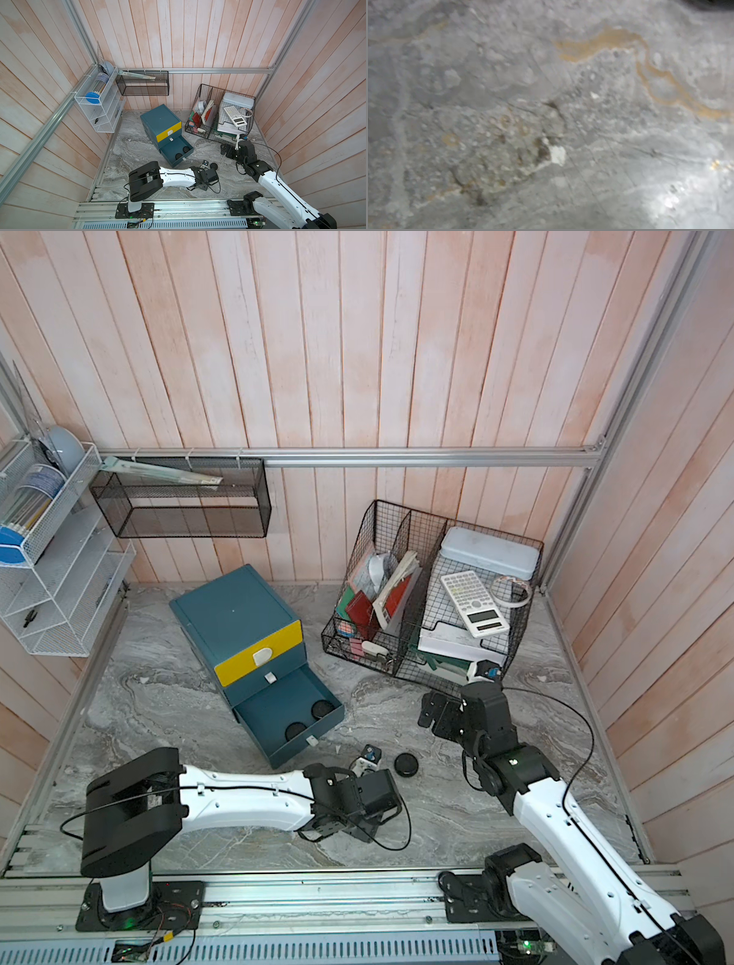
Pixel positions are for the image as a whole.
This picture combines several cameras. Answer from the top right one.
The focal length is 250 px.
Operator: Length of the straight line joining the marble table at (507, 115) and the point at (508, 227)? (Unit: cm) Tell me briefly.
Robot: Around 3.8 cm.
Operator: Say the depth of the marble table at (507, 115). (Unit: cm) Tell me briefly.
Robot: I'd estimate 9.2 cm.
Operator: For this image, determine the depth of the point at (416, 77). (Unit: cm) Tell me briefly.
Robot: The point at (416, 77) sits about 9.6 cm away.
